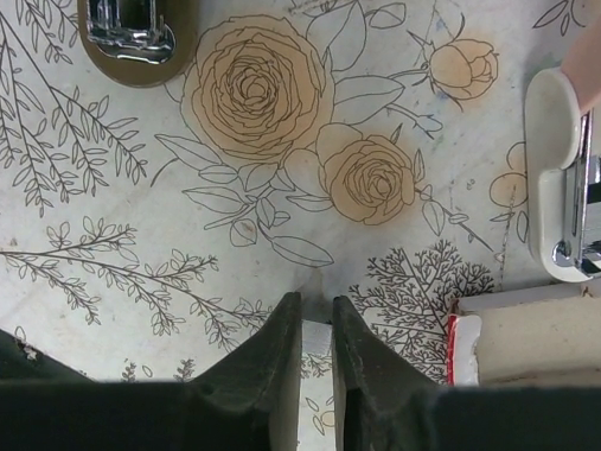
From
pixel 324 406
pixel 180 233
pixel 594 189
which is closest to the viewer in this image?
pixel 594 189

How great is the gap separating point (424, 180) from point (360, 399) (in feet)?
0.28

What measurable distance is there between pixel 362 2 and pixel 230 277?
0.09 metres

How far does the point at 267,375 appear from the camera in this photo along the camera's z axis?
0.270 feet

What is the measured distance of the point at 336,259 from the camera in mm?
146

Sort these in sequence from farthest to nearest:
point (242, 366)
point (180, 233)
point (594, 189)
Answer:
point (180, 233) > point (594, 189) > point (242, 366)

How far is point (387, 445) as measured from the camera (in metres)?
0.05

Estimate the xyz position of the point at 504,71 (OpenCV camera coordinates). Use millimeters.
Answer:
(56, -42, 127)

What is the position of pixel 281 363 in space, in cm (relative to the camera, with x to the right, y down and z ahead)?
(-0.4, 2.7, 8.8)

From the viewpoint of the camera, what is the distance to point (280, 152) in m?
0.14

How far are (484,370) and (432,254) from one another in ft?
0.16

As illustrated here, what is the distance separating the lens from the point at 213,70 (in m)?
0.13

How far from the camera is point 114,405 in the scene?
0.107 feet

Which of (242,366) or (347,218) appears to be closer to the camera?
(242,366)

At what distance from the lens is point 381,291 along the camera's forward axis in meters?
0.15

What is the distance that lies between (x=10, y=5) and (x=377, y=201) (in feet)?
0.36

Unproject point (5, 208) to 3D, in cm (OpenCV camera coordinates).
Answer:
(-8.8, -0.5, 14.1)

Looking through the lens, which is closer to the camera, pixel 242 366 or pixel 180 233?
pixel 242 366

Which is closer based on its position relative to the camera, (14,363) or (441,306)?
(441,306)

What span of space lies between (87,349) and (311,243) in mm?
85

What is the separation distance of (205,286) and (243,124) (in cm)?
5.3

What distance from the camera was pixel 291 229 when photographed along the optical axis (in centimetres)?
14.3

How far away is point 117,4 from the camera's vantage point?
10.7 centimetres
